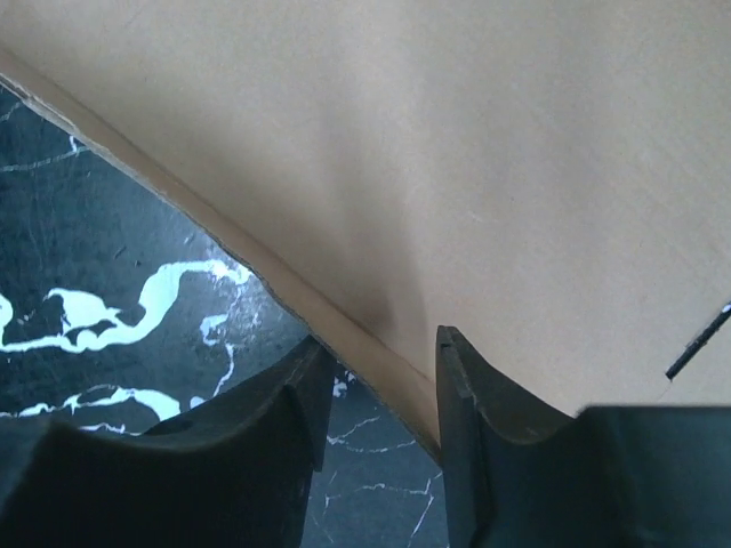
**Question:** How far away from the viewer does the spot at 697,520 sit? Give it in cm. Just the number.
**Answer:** 2.8

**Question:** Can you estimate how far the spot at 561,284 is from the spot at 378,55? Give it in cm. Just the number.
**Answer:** 10.4

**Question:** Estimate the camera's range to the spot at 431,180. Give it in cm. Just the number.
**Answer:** 17.3

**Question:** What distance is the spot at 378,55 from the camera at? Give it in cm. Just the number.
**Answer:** 16.7

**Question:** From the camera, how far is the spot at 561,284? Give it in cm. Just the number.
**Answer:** 17.9

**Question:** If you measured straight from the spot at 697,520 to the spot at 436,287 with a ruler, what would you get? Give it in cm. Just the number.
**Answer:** 15.2

